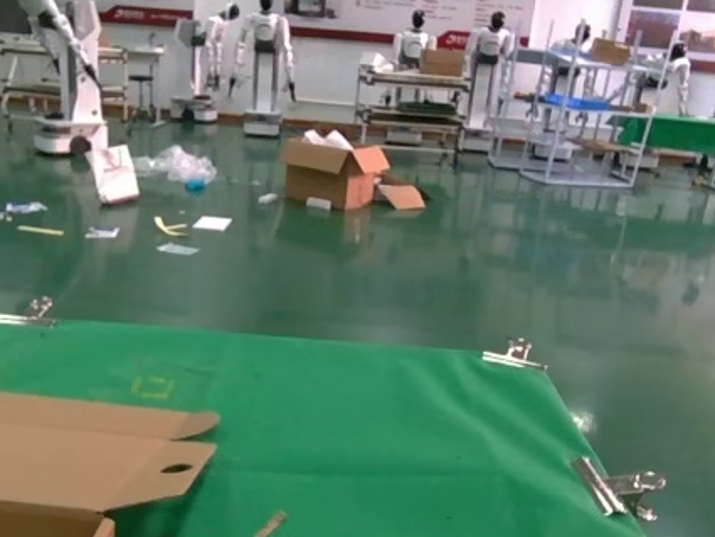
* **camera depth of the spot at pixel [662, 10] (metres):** 6.34
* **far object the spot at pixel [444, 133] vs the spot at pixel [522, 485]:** spot at pixel [444, 133]
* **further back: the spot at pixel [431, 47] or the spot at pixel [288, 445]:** spot at pixel [431, 47]
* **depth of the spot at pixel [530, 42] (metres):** 6.60
